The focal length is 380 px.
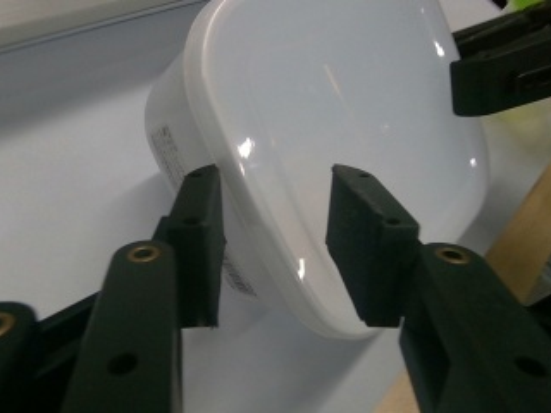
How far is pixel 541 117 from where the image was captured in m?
0.345

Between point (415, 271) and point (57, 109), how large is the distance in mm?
177

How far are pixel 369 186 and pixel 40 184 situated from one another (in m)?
0.140

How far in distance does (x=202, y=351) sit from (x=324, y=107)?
0.345ft

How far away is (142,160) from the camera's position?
179 millimetres

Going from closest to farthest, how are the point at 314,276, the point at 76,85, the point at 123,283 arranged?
the point at 123,283 < the point at 314,276 < the point at 76,85

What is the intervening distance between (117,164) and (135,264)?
4.78 inches

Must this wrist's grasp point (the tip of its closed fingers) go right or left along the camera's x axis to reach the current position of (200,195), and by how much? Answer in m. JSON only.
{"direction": "left", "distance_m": 0.020}

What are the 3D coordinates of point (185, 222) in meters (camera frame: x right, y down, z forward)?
(-0.019, 0.003, 0.077)

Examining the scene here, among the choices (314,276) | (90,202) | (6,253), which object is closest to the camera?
(314,276)

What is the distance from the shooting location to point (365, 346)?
0.581 ft

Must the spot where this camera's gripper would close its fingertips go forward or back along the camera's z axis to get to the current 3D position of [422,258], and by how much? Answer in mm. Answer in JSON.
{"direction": "back", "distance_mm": 41}

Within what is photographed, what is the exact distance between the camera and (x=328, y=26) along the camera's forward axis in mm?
128

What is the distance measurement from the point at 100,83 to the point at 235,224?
0.435 ft

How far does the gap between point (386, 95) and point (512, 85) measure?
4.4cm

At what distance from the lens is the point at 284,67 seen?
0.116 meters

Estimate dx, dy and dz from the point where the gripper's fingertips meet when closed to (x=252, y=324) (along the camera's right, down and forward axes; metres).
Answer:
(-0.012, 0.044, 0.048)

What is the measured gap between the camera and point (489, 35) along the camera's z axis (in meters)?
0.167

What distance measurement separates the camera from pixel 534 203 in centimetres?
28.2

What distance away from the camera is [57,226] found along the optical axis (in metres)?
0.150

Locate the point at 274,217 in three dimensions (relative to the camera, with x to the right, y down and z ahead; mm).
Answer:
(0, 3, 107)

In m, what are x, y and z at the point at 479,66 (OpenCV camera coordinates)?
(0.073, -0.051, 0.139)

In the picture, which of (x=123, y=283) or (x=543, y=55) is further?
(x=543, y=55)

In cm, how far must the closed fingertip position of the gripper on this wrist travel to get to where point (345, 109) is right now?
5.2

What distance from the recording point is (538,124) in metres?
0.337

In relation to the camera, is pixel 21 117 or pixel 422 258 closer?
pixel 422 258

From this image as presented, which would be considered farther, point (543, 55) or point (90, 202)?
point (90, 202)
